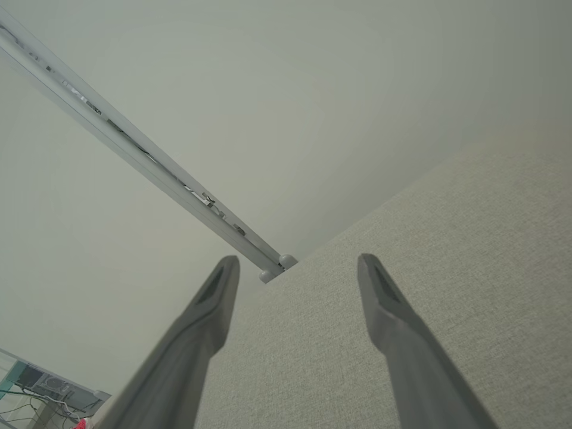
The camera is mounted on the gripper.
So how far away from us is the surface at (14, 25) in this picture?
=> 53.1 centimetres
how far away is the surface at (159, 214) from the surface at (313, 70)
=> 47.7 centimetres
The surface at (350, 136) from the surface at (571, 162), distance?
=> 41.0 centimetres
